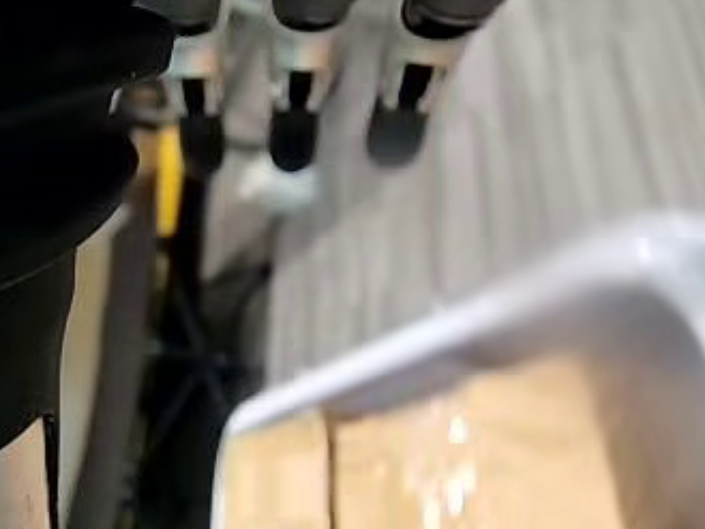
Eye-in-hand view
When you look at this photo, can you tell me which of the two, the spot at pixel (33, 305) or the spot at pixel (296, 56), is positioned farther away from the camera that took it? The spot at pixel (296, 56).
Hey, which is nearer the camera, the spot at pixel (403, 121) or the spot at pixel (136, 13)? The spot at pixel (136, 13).
What depth would a depth sensor at the camera report for the spot at pixel (127, 159)? Round it. Write numbers in words. Three inches.
Camera-to-spot at pixel (16, 414) range? Round it. Write numbers in words. Three inches.
How far is the spot at pixel (24, 480) from where the picture was taken? Round it. Write numbers in words. Three inches.
Give me the direct distance from the spot at pixel (403, 121) to the spot at pixel (127, 159). Round it. Write numbers in words. Four inches.
